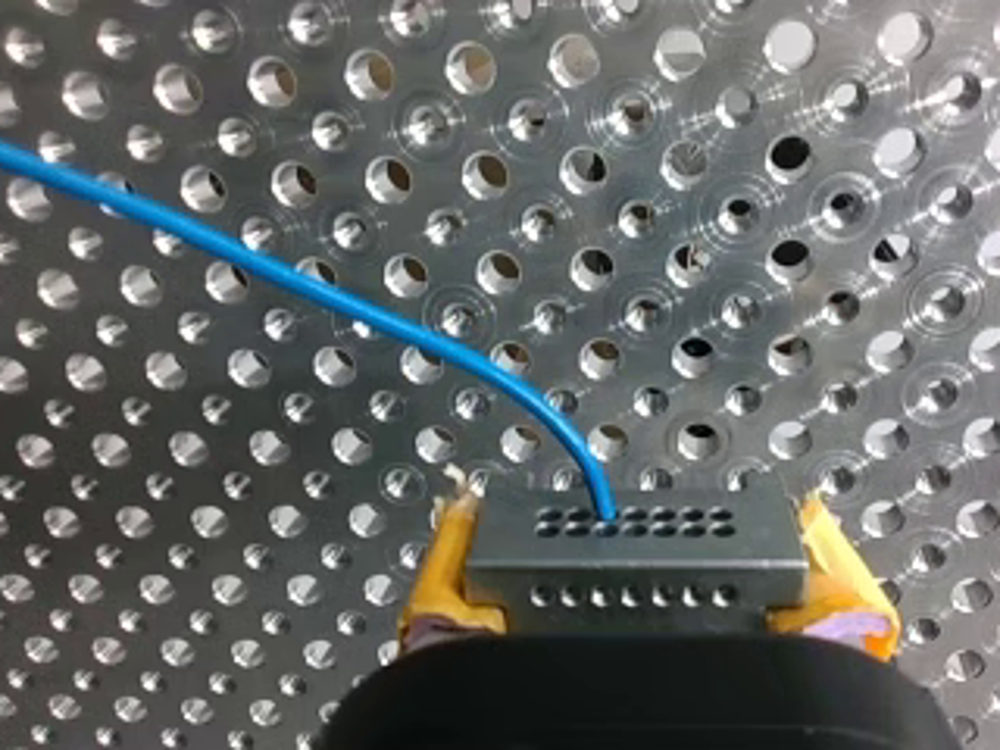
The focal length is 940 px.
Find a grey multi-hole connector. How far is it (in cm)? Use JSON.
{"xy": [695, 564], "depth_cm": 11.2}
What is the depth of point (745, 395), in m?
0.204
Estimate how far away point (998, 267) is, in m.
0.185
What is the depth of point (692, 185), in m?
0.185
